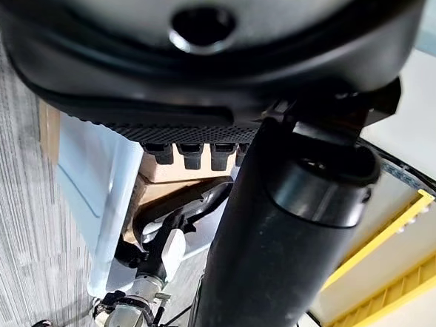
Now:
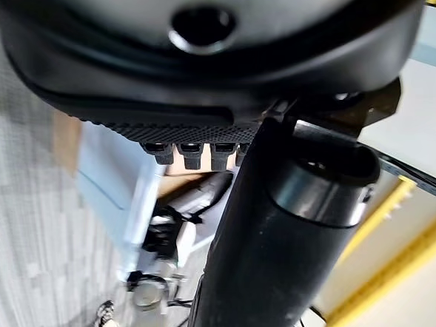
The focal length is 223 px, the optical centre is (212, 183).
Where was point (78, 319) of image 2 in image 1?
[72, 307]
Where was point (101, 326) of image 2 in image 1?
[94, 316]
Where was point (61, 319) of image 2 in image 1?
[55, 307]
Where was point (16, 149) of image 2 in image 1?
[1, 136]
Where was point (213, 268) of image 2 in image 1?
on the gripper
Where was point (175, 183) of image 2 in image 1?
[164, 188]
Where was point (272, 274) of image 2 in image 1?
on the gripper
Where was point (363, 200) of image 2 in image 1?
on the gripper
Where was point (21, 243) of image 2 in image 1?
[9, 232]
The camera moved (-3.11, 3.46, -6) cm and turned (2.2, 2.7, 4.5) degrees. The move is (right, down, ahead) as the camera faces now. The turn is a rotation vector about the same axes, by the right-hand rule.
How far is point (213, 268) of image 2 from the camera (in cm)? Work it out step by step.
Same point in image 1: it moves with the camera, so can't triangulate
Estimated depth ~ 7.1 cm
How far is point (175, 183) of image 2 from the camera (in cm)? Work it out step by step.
Same point in image 1: (164, 188)
Lens distortion: small
Corrected for the turn = (164, 188) rotated by (-2.2, -2.7, -4.5) degrees = (154, 201)
Parallax in x = 154 - 175 = -21 px
Pixels from centre = 154 - 212 = -58 px
Depth = (focal length * move right - pixels from centre * move ahead) / parallax = (223 * (-3.11) - (-58) * (-6)) / (-21) = (-693.53 - 348) / (-21) = -1041.53 / (-21) = 49.6 cm
